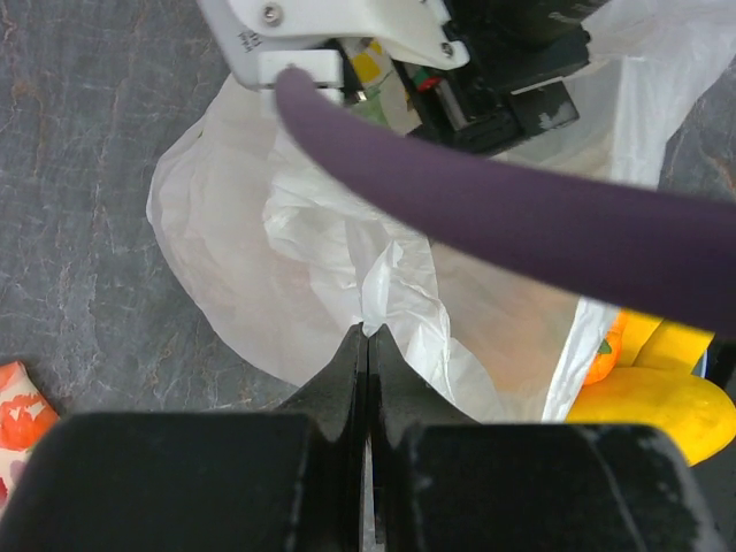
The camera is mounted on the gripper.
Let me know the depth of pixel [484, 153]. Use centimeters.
Pixel [484, 153] sits about 17.4 cm away.
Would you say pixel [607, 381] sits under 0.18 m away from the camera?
no
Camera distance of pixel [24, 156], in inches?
Depth: 13.3 in.
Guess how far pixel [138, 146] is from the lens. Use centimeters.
34.2 cm, roughly.
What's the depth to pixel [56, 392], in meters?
About 0.342 m from the camera.
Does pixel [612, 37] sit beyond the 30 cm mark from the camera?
no
